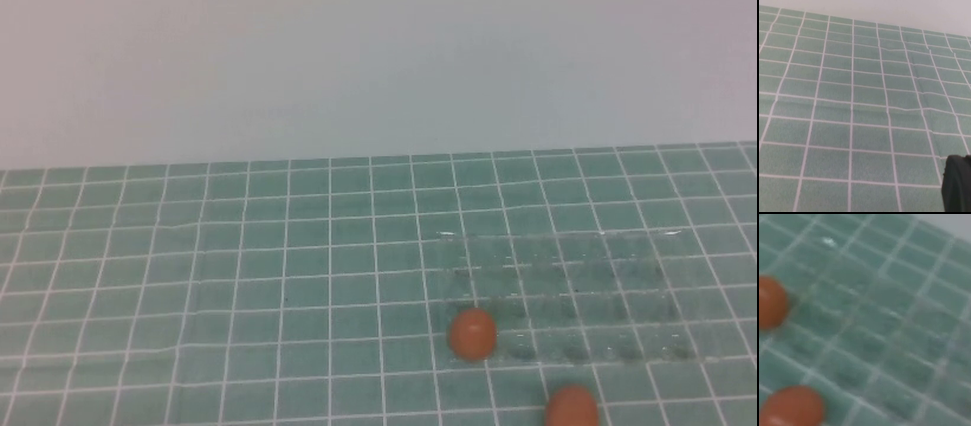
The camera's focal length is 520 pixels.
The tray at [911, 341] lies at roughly 500 millimeters from the camera.
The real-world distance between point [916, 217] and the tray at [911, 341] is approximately 188 millimeters.
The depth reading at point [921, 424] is 445 millimeters.
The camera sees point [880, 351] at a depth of 484 millimeters.
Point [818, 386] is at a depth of 443 millimeters.
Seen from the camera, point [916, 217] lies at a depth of 626 millimeters.
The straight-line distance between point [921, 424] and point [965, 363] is 85 millimeters.
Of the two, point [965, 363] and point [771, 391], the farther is point [965, 363].
